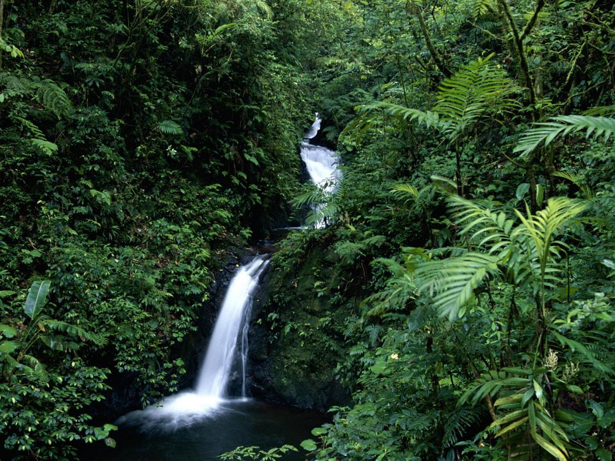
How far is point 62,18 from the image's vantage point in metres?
7.79

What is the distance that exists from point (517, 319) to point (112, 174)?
716 centimetres

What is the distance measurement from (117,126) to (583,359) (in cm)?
803

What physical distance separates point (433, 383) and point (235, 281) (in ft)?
19.4

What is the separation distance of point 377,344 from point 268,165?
6.45m

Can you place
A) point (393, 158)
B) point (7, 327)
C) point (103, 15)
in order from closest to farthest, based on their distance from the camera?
point (7, 327) < point (393, 158) < point (103, 15)

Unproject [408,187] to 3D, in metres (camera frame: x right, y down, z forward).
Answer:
(0.95, -0.41, 3.69)

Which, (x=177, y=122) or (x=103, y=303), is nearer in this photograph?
(x=103, y=303)

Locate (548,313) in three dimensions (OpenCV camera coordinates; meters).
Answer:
(1.32, 0.46, 2.14)

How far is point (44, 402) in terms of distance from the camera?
456cm

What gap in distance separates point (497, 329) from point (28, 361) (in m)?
5.10

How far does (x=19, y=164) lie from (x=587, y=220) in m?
7.32

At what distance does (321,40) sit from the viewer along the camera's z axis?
17.3 m

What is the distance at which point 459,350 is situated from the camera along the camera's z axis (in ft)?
8.49

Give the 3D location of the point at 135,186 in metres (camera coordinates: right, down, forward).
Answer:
(-3.44, -0.88, 7.84)

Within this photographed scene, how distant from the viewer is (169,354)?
6512 mm

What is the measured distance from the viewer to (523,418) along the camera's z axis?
190 centimetres

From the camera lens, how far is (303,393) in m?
6.62

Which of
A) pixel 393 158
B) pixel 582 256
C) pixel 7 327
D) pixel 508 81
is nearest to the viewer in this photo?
pixel 582 256

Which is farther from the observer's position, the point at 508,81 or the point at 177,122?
the point at 177,122

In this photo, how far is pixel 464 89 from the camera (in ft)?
10.1

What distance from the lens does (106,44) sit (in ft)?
26.9

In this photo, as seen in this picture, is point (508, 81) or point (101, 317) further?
point (101, 317)
